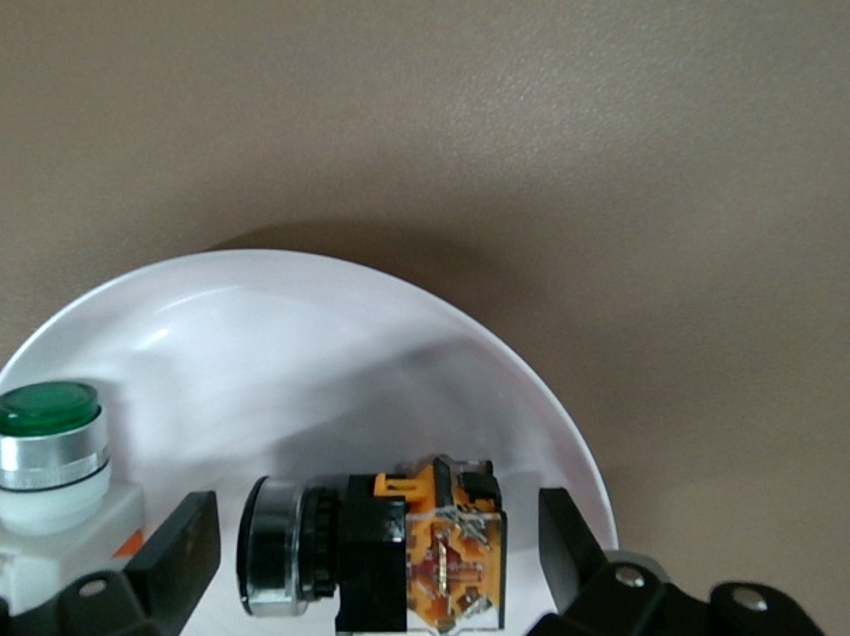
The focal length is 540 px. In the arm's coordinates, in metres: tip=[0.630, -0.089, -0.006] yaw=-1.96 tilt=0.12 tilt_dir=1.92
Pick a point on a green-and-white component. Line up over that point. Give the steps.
Green-and-white component: at (46, 447)
Going straight down, the gripper lands at: (378, 499)
Offset right in the image ≈ -0.080 m
Offset up in the image ≈ 0.029 m
Image right, in the arm's axes = (cos(yaw), sin(yaw)) = (cos(-1.96), sin(-1.96)) = (-0.379, -0.925)
Image up, in the arm's axes = (-sin(yaw), cos(yaw)) = (0.925, -0.379)
Move = offset right × image right + offset up × image up = -0.080 × (-0.379, -0.925) + 0.029 × (0.925, -0.379) = (0.057, 0.063) m
Goal = tip + move = (0.630, -0.089) + (0.057, 0.063) = (0.687, -0.026) m
Distance to move = √(0.057² + 0.063²) = 0.085 m
Lined up to begin with (within 0.02 m)? 0.085 ≥ 0.02, so no
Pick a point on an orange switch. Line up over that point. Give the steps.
Orange switch: at (383, 552)
Going straight down, the gripper lands at: (378, 499)
Offset right in the image ≈ 0.006 m
Offset up in the image ≈ 0.002 m
Image right, in the arm's axes = (cos(yaw), sin(yaw)) = (cos(-1.96), sin(-1.96)) = (-0.379, -0.925)
Image up, in the arm's axes = (-sin(yaw), cos(yaw)) = (0.925, -0.379)
Move = offset right × image right + offset up × image up = 0.006 × (-0.379, -0.925) + 0.002 × (0.925, -0.379) = (0.000, -0.006) m
Goal = tip + move = (0.630, -0.089) + (0.000, -0.006) = (0.630, -0.095) m
Distance to move = √(0.000² + (-0.006)²) = 0.006 m
Lined up to begin with (within 0.02 m)? 0.006 < 0.02, so yes
